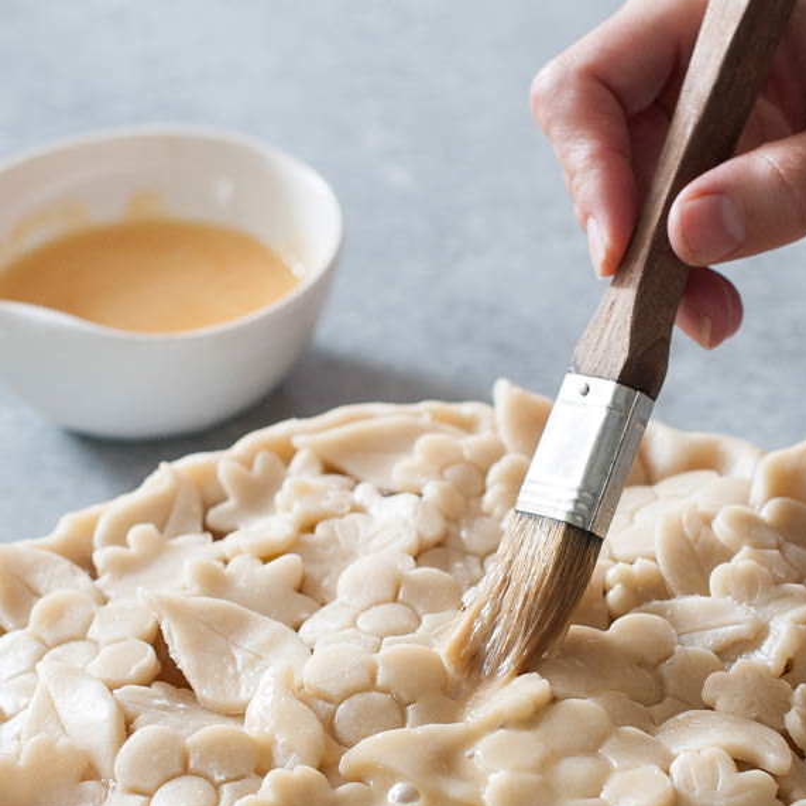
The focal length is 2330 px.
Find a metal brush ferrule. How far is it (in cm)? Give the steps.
Position in the image: (586, 452)
Edges: (556, 520), (616, 383)
Apparent size = √((616 − 556)² + (520 − 383)²) = 150 px
Actual size ≈ 3.8 cm
Depth = focal length × actual size / apparent size = 2330 × 3.8 / 150 = 59.0 cm
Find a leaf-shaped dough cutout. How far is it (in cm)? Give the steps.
Position in the image: (380, 442)
Edges: (326, 460), (466, 425)
Apparent size = √((466 − 326)² + (460 − 425)²) = 144 px
Actual size ≈ 4.1 cm
Depth = focal length × actual size / apparent size = 2330 × 4.1 / 144 = 66.3 cm
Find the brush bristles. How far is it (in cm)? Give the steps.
Position in the image: (522, 599)
Edges: (467, 678), (575, 525)
Apparent size = √((575 − 467)² + (678 − 525)²) = 187 px
Actual size ≈ 4.7 cm
Depth = focal length × actual size / apparent size = 2330 × 4.7 / 187 = 58.6 cm
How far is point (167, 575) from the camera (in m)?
0.63
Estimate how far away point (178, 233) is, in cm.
82.9
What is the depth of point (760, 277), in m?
0.89
